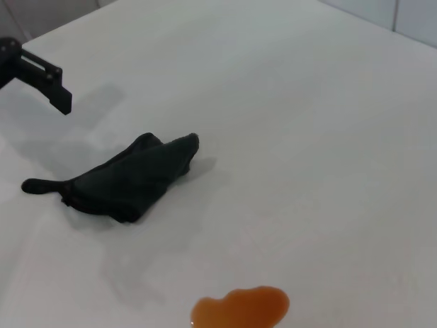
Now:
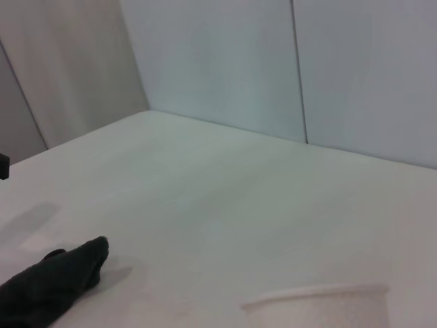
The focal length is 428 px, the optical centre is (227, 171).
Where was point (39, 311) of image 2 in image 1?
[141, 195]
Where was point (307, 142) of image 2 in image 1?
[393, 30]
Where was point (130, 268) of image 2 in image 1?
[215, 160]
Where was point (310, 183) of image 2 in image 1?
[392, 84]
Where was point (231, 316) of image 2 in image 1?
[313, 221]
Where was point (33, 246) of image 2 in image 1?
[119, 124]
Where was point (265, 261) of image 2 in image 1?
[343, 170]
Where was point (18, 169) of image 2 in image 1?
[82, 27]
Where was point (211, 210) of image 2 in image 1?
[288, 105]
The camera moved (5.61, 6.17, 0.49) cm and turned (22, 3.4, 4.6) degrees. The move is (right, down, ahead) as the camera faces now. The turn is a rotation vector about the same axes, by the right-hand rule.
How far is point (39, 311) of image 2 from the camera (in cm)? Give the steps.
In image 1: (141, 195)
Lens distortion: small
Corrected for the turn = (141, 195) rotated by (-22, -3.4, -4.6) degrees = (113, 383)
Shift in x = 113 - 39 = 74 px
Pixels from centre = 113 - 227 = -114 px
Depth = (focal length * move right - pixels from centre * move ahead) / shift = (428 * 5.61 - (-114) * 0.49) / 74 = (2401.08 - (-55.86)) / 74 = 2456.94 / 74 = 33.2 cm
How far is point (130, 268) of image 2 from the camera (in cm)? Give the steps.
In image 1: (215, 160)
Lens distortion: small
Corrected for the turn = (215, 160) rotated by (-22, -3.4, -4.6) degrees = (194, 334)
Shift in y = 334 - 268 = 66 px
Pixels from centre = 334 - 171 = 163 px
Depth = (focal length * move down - pixels from centre * move ahead) / shift = (428 * 6.17 - 163 * 0.49) / 66 = (2640.76 - 79.87) / 66 = 2560.89 / 66 = 38.8 cm
